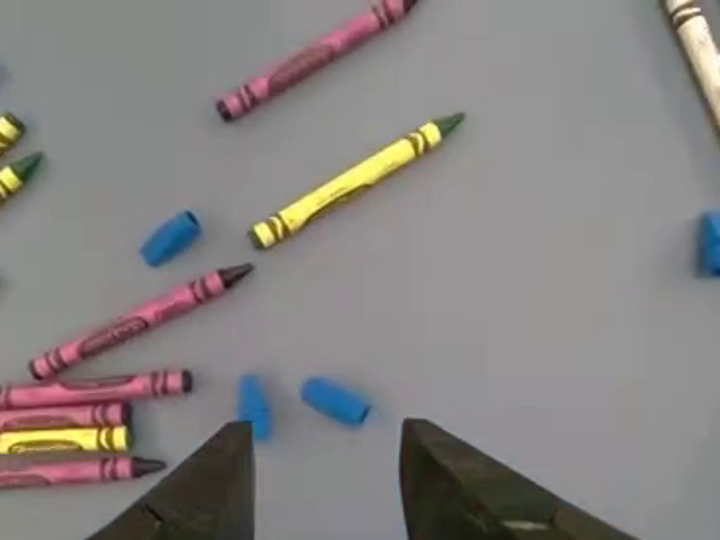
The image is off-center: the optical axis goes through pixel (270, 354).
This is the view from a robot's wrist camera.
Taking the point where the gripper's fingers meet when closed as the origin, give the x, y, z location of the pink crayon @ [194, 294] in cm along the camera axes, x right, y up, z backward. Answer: [-3.9, 3.9, -12.5]
